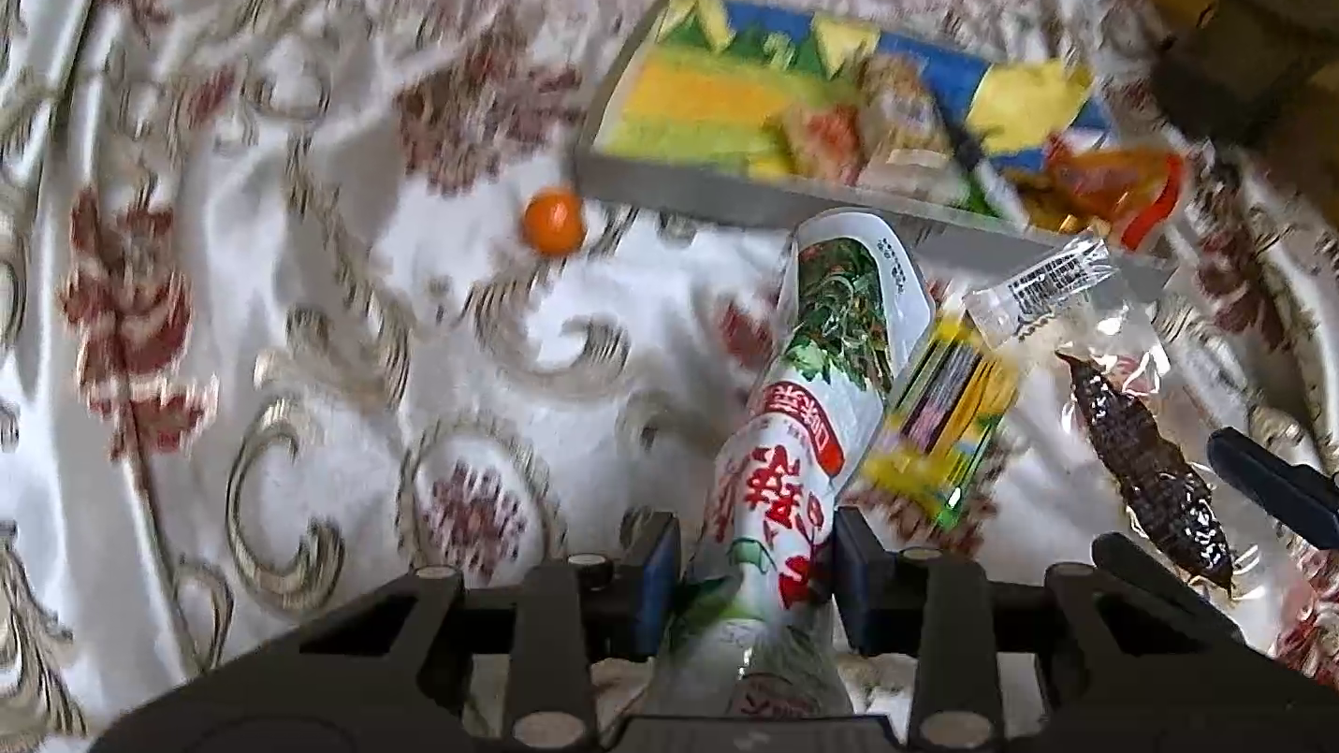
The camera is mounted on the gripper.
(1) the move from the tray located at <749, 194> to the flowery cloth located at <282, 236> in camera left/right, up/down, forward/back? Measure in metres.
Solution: 0.197 meters to the left, then 0.034 meters down, then 0.114 meters back
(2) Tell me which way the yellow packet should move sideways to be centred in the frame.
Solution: left
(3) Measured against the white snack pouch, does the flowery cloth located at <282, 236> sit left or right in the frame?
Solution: left
